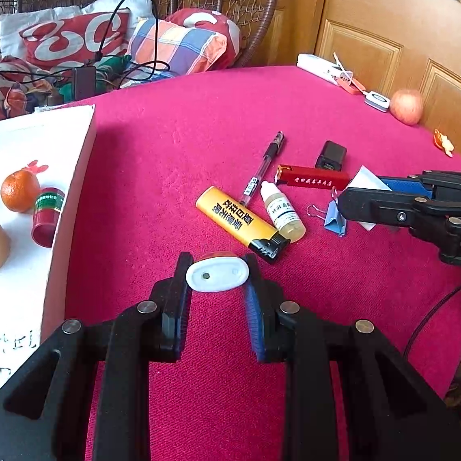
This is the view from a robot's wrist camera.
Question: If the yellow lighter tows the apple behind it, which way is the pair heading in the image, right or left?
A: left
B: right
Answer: A

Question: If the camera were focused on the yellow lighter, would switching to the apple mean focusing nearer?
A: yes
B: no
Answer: B

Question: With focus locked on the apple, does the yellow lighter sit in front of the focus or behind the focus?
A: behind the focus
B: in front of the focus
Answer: B

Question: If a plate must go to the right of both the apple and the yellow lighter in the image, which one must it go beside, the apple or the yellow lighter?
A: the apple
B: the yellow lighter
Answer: A

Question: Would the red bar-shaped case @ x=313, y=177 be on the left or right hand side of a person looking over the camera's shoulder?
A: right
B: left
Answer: A

